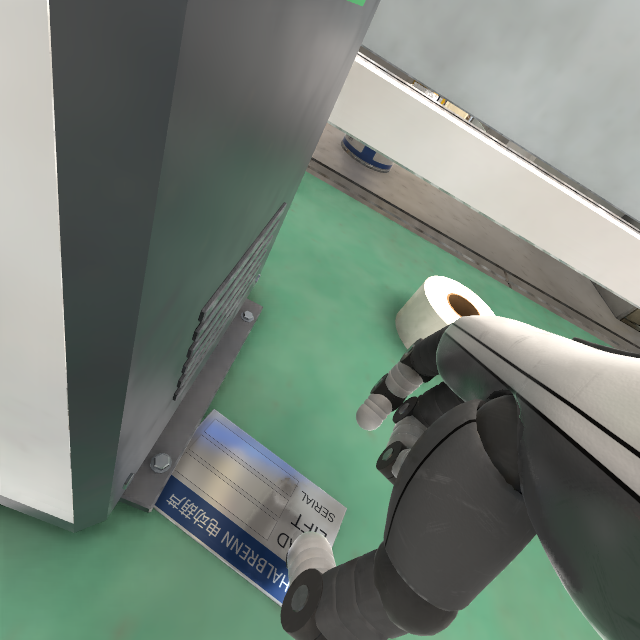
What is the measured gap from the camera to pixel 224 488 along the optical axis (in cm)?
19.2

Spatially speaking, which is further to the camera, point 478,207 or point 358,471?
point 478,207

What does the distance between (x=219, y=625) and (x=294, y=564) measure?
72 mm

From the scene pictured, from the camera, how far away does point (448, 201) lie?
73.9 cm

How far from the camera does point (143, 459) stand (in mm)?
168

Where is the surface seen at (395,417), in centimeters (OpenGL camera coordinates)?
(3.6, -4.6, -17.0)

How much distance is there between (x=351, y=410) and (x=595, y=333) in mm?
569

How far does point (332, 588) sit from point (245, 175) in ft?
0.37

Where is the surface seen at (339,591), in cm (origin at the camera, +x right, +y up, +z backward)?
(0.5, -7.3, -9.7)

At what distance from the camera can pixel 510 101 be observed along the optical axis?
0.44m

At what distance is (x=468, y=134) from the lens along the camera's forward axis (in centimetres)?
45.2

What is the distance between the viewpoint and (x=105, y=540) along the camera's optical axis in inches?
6.24

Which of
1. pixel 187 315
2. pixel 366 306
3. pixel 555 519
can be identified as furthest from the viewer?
pixel 366 306

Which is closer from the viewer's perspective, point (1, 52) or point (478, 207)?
point (1, 52)

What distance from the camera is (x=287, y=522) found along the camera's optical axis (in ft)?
0.64

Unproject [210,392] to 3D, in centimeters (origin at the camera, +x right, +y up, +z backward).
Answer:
(-6.6, -4.4, -21.8)

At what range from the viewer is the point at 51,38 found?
33 millimetres

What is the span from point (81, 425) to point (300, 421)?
0.17 m

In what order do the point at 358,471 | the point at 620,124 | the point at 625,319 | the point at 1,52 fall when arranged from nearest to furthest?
the point at 1,52 → the point at 358,471 → the point at 620,124 → the point at 625,319

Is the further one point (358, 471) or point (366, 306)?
point (366, 306)

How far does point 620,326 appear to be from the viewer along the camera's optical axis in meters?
0.69

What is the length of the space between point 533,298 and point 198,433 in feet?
1.92

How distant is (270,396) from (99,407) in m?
0.17
